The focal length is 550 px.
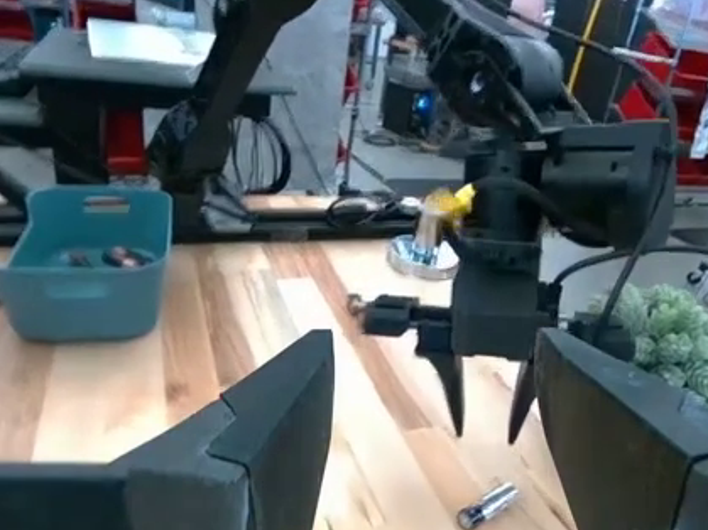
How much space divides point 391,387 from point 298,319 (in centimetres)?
13.7

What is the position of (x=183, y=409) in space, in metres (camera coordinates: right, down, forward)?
(-0.135, 0.115, 0.441)

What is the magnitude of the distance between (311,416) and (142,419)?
1.265 ft

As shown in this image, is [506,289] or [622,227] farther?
[506,289]

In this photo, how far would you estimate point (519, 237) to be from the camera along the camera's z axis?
0.353 metres

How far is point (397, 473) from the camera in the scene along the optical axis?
0.406 meters

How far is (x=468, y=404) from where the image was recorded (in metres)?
0.489

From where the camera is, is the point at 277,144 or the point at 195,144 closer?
the point at 195,144

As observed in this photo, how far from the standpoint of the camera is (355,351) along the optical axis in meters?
0.543

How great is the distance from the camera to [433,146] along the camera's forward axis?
16.344 feet

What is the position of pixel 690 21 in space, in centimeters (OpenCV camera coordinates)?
(217.1, -157.6, 337.4)

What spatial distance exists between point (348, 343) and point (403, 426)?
0.124 metres

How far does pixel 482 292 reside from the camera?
1.114ft

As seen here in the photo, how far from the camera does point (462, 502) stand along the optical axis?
0.388m

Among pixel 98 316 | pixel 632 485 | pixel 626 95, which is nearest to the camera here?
pixel 632 485

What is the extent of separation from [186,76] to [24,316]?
0.682 metres

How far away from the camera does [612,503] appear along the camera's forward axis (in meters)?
0.073

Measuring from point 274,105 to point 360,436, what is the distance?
1.364 metres

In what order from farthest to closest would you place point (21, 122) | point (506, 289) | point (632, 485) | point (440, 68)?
point (21, 122) > point (440, 68) > point (506, 289) > point (632, 485)

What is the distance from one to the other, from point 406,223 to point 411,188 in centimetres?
301.2

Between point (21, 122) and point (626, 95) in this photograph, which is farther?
point (626, 95)

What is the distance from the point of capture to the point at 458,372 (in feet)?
1.277

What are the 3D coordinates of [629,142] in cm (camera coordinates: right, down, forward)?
(16.2, -7.2, 31.1)
